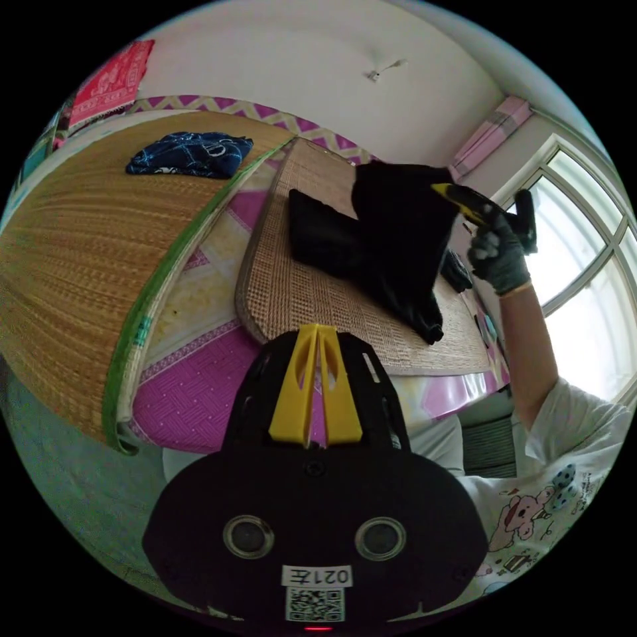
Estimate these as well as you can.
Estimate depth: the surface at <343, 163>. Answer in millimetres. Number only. 1165
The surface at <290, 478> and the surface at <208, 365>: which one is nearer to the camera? surface at <290, 478>
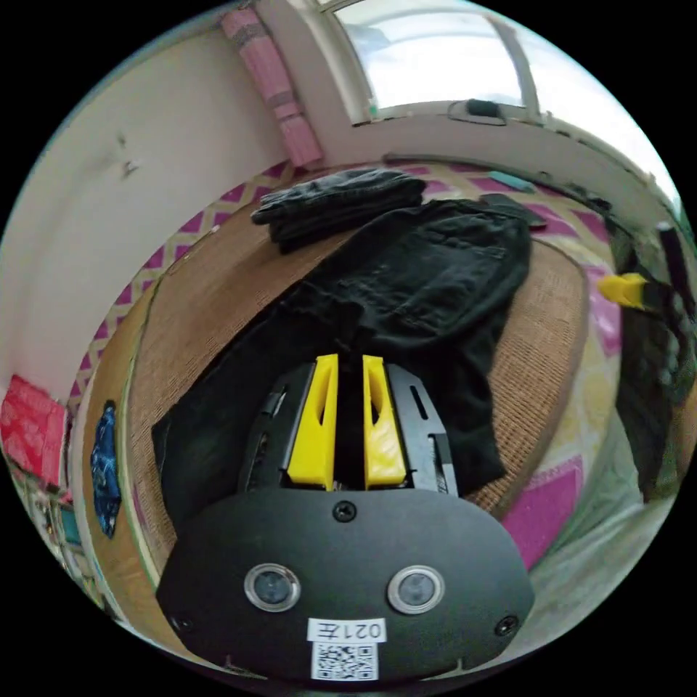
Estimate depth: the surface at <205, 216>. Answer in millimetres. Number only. 1205
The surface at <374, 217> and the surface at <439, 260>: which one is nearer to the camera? surface at <439, 260>
